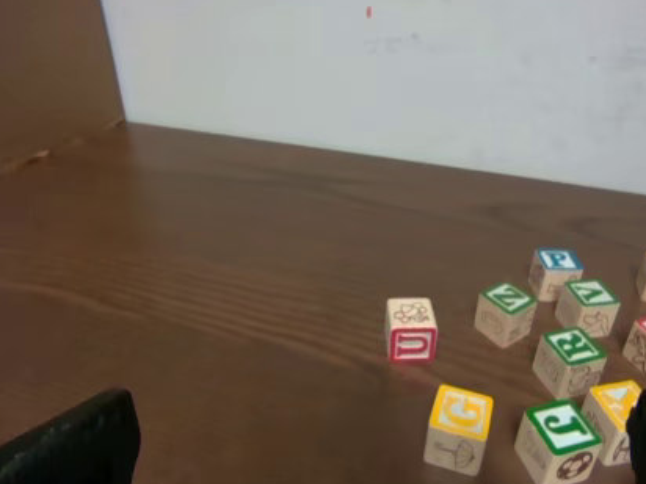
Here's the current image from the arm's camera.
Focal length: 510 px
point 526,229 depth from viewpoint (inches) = 18.7
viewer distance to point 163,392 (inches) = 12.5
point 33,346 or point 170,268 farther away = point 170,268
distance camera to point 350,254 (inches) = 17.4
